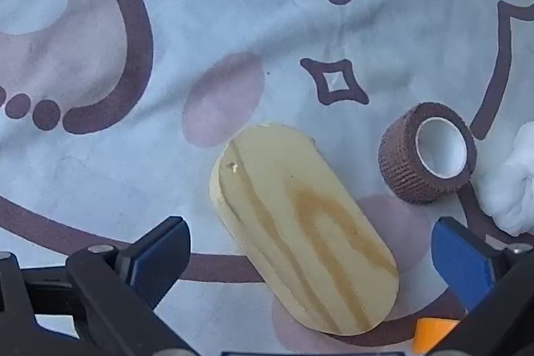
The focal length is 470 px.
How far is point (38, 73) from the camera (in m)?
0.179
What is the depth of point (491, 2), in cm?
30.1
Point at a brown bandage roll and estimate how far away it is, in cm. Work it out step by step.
Pixel: (430, 149)
Endpoints: (404, 114), (447, 193)
Span in pixels = sqrt((447 - 404)**2 + (193 - 114)**2) = 90 px
True span ~ 4.1 cm
Depth = focal length * true span / span in pixels = 470 * 4.1 / 90 = 21.4 cm
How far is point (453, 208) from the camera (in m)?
0.231
